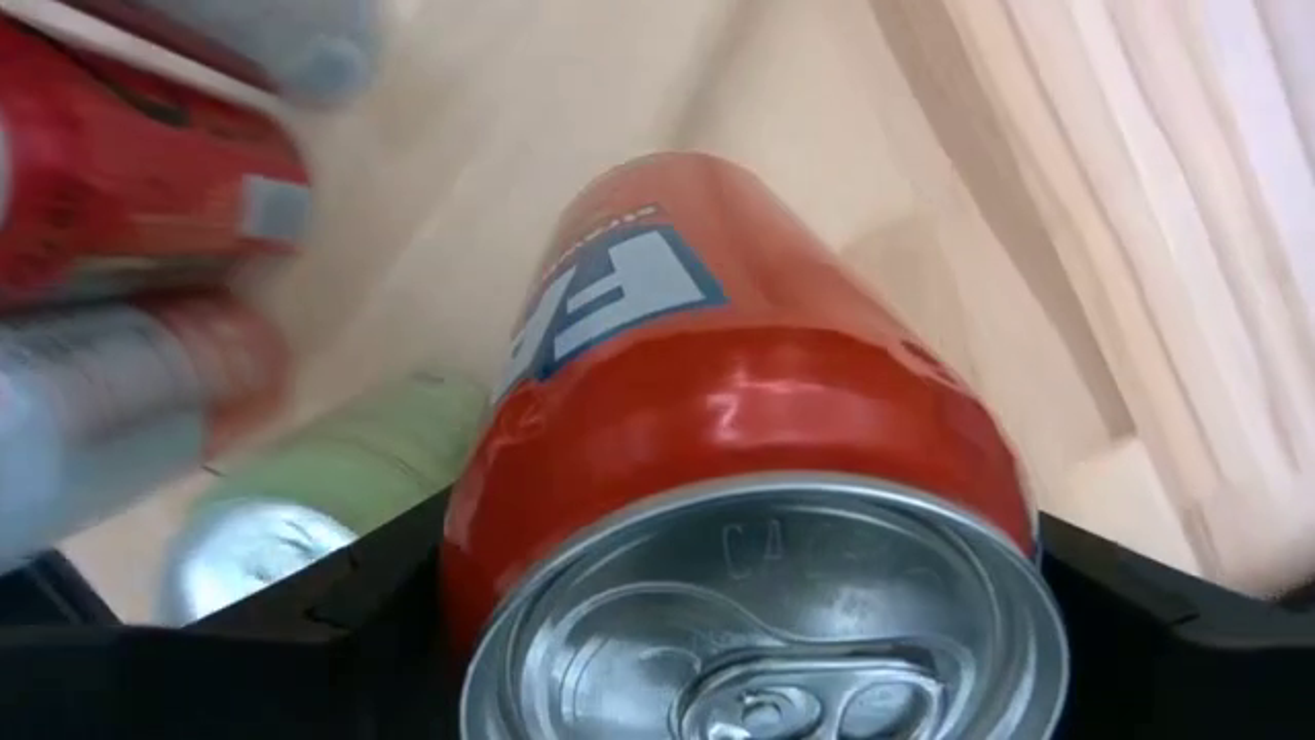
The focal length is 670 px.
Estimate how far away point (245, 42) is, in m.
0.231
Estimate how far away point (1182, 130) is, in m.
0.295
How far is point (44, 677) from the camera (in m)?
0.036
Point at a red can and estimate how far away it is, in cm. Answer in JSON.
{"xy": [736, 494], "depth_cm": 6.0}
